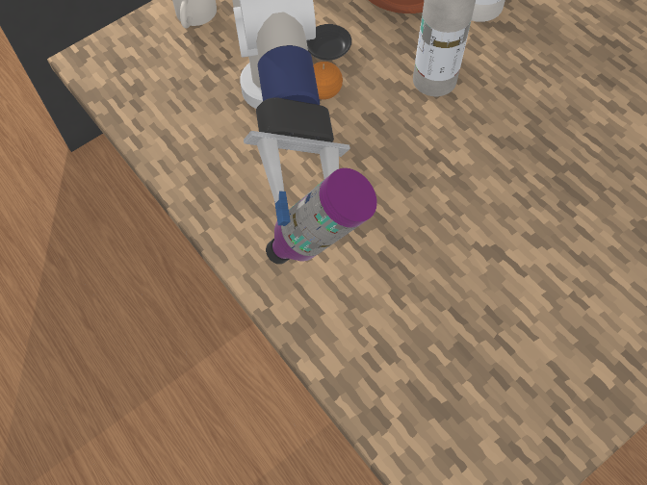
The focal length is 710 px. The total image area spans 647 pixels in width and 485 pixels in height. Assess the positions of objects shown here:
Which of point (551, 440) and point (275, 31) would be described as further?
point (551, 440)

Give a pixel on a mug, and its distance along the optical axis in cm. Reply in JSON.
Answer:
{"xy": [194, 12], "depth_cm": 128.4}

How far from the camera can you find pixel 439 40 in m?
1.110

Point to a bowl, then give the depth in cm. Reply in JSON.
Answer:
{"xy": [329, 42], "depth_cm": 128.2}

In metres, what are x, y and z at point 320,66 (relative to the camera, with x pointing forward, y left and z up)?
(1.184, 0.006, 0.295)

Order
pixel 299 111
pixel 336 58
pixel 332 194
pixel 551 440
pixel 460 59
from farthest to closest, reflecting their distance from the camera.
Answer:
pixel 336 58 > pixel 460 59 > pixel 551 440 > pixel 299 111 > pixel 332 194

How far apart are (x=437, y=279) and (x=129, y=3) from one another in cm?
112.9

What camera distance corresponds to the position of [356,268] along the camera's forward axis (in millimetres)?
1071

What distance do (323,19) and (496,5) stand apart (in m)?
0.309

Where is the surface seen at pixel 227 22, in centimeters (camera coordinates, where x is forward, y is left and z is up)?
(131.6, 18.0, 41.3)

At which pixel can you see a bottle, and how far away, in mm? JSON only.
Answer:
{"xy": [323, 216], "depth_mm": 691}

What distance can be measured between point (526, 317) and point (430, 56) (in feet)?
1.440

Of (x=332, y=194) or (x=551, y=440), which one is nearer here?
(x=332, y=194)

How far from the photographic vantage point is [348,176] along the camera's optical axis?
699 mm

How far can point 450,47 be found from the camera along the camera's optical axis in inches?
44.15

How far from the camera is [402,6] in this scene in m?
1.318

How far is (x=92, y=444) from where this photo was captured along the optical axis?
5.154 ft

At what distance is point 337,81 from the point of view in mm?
1186

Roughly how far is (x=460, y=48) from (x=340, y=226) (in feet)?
1.867

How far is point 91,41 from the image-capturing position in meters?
1.299
